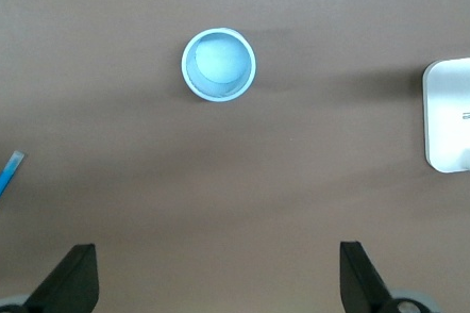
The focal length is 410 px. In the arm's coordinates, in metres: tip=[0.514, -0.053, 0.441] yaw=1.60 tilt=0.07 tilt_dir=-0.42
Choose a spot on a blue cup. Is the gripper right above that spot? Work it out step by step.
Blue cup: pixel (218, 65)
Where the gripper would land: (245, 85)
Error right in the picture: about -0.037 m
Error up in the picture: about 0.030 m
Picture right, in the arm's axes = (cos(yaw), sin(yaw)) = (cos(1.60), sin(1.60)) = (-0.029, 1.000)
Picture up, in the arm's axes = (-sin(yaw), cos(yaw)) = (-1.000, -0.029)
Move = error right * picture right + error up * picture up = -0.037 * (-0.029, 1.000) + 0.030 * (-1.000, -0.029) = (-0.029, -0.038) m
Goal = tip + move = (0.514, -0.053) + (-0.029, -0.038) = (0.485, -0.091) m
Length of the move = sqrt((-0.029)^2 + (-0.038)^2) = 0.048 m
Lined up (within 0.02 m)? 0.048 >= 0.02, so no
